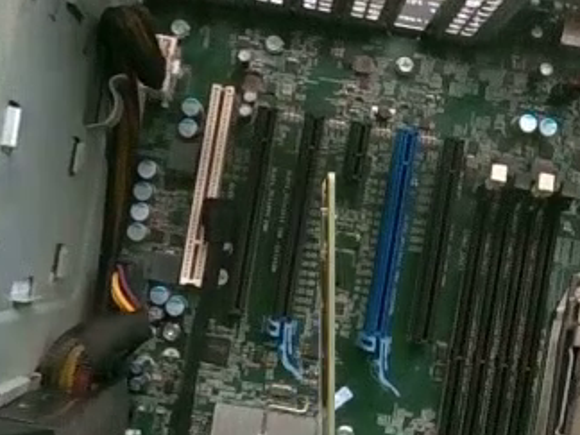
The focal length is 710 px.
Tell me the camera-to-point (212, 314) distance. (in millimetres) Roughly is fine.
Approx. 311 mm.
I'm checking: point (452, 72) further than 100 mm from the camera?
Yes.
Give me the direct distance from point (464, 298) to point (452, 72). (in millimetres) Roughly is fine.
Approx. 101 mm.
